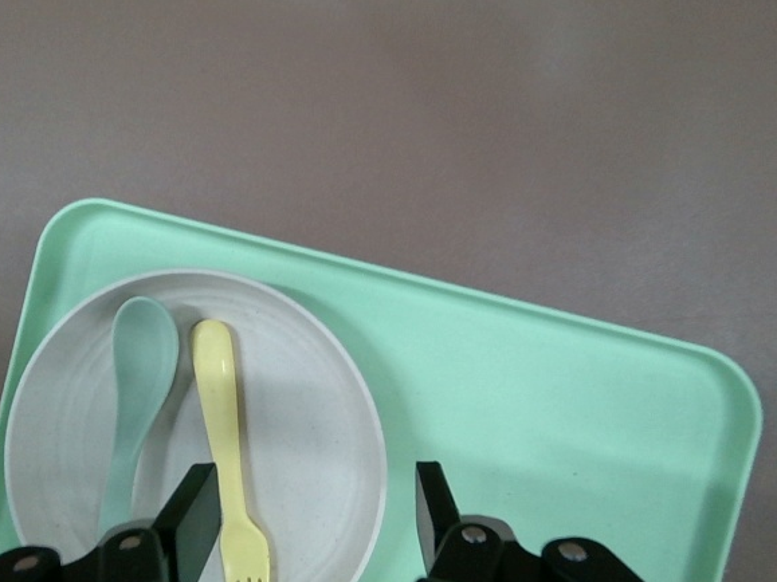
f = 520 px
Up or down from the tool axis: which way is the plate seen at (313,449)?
Down
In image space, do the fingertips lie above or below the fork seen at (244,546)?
Above
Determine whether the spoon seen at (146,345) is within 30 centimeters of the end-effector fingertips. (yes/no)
Yes
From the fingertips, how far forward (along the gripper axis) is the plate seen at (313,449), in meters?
0.106 meters
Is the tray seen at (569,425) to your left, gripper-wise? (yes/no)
No
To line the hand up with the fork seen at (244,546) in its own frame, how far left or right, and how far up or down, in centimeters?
Left: 4.3 centimeters, down: 8.1 centimeters
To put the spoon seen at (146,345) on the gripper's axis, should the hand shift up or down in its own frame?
Up
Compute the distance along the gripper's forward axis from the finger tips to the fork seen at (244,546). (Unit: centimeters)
9.5 centimeters
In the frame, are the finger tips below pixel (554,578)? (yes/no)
No
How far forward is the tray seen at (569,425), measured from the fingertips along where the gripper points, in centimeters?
9.3 centimeters
